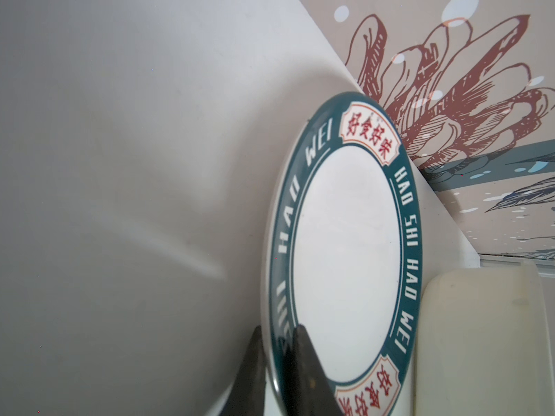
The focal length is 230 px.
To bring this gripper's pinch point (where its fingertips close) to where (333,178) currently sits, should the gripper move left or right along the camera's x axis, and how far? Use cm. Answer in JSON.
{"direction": "right", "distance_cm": 3.1}

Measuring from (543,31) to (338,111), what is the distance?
0.484ft

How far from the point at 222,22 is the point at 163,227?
77 millimetres

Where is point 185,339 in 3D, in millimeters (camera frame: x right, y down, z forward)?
(-30, 40, 78)

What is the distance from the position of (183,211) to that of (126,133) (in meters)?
0.027

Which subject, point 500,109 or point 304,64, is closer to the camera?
point 304,64

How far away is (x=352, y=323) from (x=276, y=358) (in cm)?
8.5

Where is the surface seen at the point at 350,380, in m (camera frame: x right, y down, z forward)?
(0.042, 0.094, 0.137)

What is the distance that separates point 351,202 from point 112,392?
0.430 ft

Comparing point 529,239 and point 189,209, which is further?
point 529,239

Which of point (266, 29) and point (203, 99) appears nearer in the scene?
point (203, 99)

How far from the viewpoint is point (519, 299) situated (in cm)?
18.7

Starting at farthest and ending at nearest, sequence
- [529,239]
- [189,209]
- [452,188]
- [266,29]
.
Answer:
1. [529,239]
2. [452,188]
3. [266,29]
4. [189,209]

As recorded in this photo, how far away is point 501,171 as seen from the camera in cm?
29.4

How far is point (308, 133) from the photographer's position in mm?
92

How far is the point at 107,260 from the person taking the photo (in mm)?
64

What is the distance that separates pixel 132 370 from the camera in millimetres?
67

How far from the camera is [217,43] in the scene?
0.289ft

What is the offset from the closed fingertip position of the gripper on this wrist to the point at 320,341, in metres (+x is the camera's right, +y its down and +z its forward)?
(0.022, 0.016, 0.025)

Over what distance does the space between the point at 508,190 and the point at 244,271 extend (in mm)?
429

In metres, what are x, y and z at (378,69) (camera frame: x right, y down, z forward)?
(0.079, -0.101, 0.180)

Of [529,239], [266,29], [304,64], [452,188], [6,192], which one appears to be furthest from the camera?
[529,239]

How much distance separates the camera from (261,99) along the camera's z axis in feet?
0.335

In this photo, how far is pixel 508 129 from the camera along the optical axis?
0.224 m

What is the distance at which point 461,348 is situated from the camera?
20.2 cm

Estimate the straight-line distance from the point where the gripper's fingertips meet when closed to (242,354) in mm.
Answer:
15

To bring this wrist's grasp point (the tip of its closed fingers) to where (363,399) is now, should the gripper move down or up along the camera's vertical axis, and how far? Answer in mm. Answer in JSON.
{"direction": "down", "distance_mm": 57}
